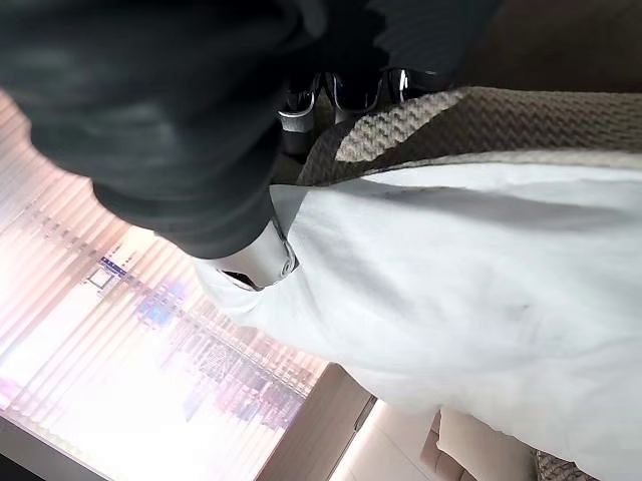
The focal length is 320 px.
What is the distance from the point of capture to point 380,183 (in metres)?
0.090

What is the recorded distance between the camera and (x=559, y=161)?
0.080m

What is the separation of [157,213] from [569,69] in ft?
0.649

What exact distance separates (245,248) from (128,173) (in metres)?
0.033

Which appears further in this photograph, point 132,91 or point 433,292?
point 433,292

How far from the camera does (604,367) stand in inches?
3.85

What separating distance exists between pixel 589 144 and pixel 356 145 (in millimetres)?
59

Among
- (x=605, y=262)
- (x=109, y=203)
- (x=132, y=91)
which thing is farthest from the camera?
(x=605, y=262)

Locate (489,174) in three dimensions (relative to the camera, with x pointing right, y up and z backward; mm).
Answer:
(49, 21, -84)

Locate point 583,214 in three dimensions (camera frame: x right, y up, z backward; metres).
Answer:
(0.074, 0.011, -0.085)

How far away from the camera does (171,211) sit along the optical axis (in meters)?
0.063

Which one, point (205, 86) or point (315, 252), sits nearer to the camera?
point (205, 86)

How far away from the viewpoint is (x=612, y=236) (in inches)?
3.28

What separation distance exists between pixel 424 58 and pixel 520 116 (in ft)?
0.132

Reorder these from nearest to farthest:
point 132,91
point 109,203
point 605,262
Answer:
point 132,91 → point 109,203 → point 605,262

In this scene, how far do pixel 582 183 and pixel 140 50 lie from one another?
10.2 centimetres

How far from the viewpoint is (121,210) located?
0.063 metres

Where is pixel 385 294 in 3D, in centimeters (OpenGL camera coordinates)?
(2.7, -1.3, -10.5)

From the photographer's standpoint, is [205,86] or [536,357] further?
[536,357]

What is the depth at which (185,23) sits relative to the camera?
37 millimetres

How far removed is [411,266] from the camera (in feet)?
0.325

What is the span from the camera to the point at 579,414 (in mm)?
113

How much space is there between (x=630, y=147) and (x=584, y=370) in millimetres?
69
